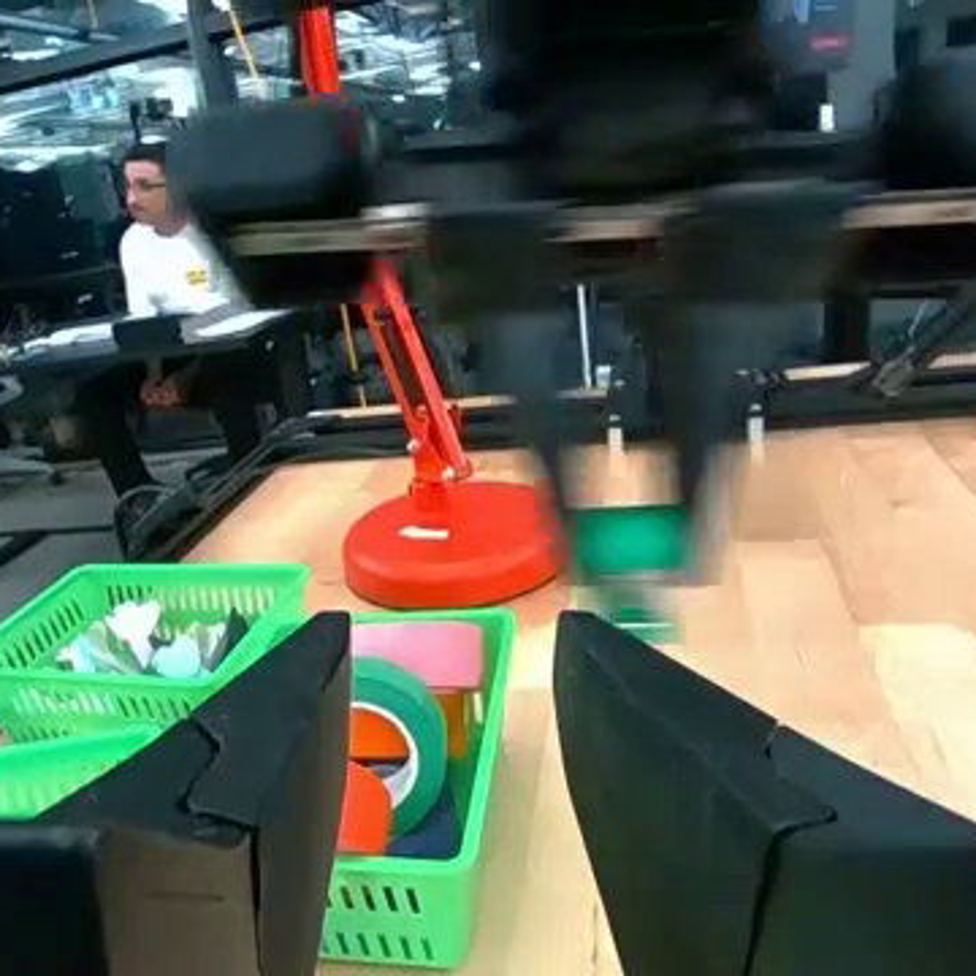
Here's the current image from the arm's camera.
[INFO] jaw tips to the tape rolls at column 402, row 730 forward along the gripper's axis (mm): 168
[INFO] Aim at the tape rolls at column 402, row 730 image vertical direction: down
